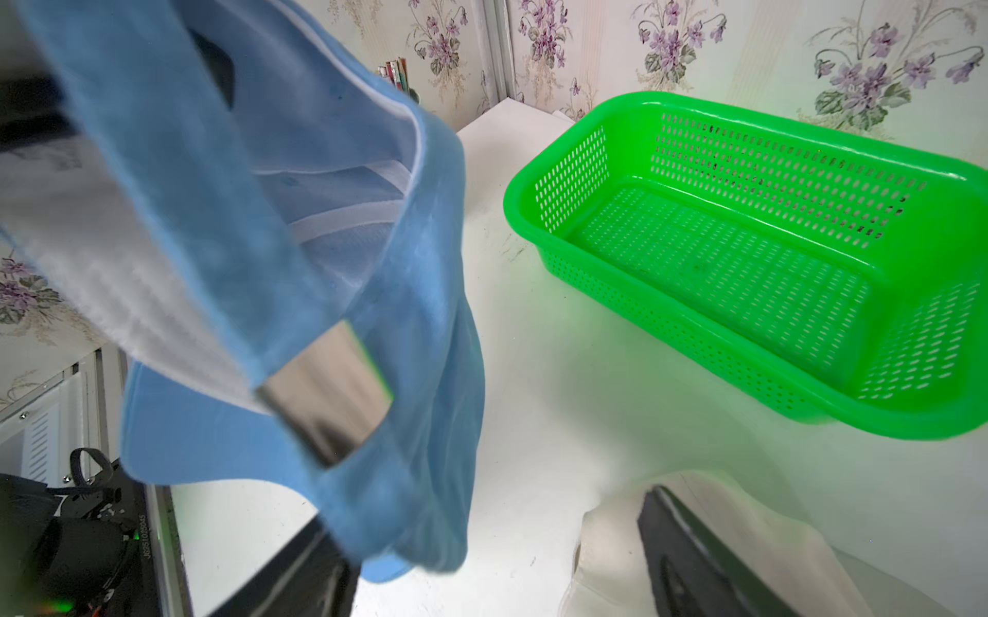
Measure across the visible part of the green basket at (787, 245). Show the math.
Actual span ≈ 25.8 cm
Edges: (729, 381), (790, 120)
Apparent span = √((790 - 729)² + (381 - 120)²) = 268 px
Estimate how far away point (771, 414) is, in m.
0.297
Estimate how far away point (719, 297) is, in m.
0.363
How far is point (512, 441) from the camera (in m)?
0.323
